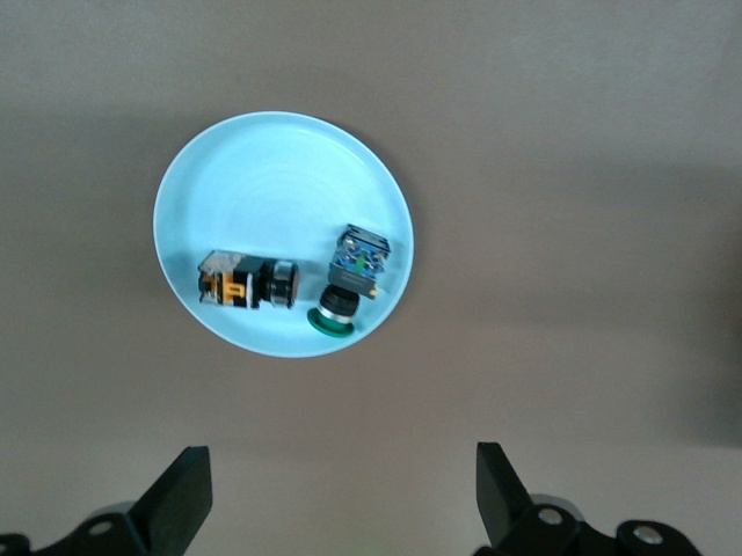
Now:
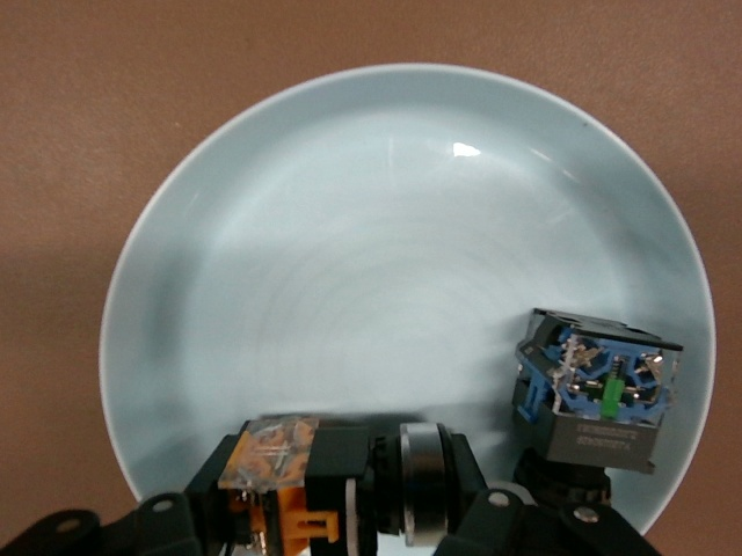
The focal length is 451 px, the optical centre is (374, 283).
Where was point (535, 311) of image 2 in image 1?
[348, 224]
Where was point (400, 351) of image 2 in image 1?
[286, 230]
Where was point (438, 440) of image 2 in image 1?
[289, 267]
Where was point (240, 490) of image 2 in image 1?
[208, 272]
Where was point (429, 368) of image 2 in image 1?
[298, 240]
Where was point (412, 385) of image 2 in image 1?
[289, 246]
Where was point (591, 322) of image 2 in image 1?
[367, 234]
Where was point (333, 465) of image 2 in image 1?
[245, 268]
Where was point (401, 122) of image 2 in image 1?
[299, 130]
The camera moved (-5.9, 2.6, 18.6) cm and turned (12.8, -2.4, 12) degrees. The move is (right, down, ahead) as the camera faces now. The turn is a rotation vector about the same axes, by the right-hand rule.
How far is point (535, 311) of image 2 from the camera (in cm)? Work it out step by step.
In image 1: (348, 224)
Lens distortion: small
Corrected for the turn = (348, 224) rotated by (-12.8, 2.4, -12) degrees = (366, 329)
Parallax in x = 366 - 535 = -169 px
Pixels from centre = 366 - 374 = -8 px
Depth = (focal length × move right - pixels from centre × move ahead) / parallax = (451 × (-5.9) - (-8) × 18.6) / (-169) = (-2660.9 - (-148.8)) / (-169) = -2512.1 / (-169) = 14.9 cm
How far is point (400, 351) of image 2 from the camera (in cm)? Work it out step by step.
In image 1: (286, 230)
Lens distortion: small
Corrected for the turn = (286, 230) rotated by (-12.8, 2.4, -12) degrees = (307, 348)
Parallax in x = 307 - 400 = -93 px
Pixels from centre = 307 - 374 = -67 px
Depth = (focal length × move right - pixels from centre × move ahead) / parallax = (451 × (-5.9) - (-67) × 18.6) / (-93) = (-2660.9 - (-1246.2)) / (-93) = -1414.7 / (-93) = 15.2 cm
